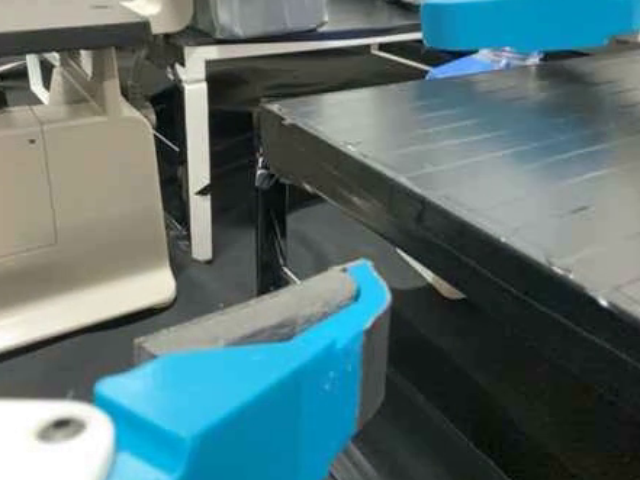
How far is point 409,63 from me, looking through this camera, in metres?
0.930 m or so.

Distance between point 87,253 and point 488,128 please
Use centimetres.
I get 24.1 cm.

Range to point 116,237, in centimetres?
I'd estimate 38.0 cm.

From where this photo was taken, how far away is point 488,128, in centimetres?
Looks like 26.5 cm.

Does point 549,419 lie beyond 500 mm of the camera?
Nope

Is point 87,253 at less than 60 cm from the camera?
Yep

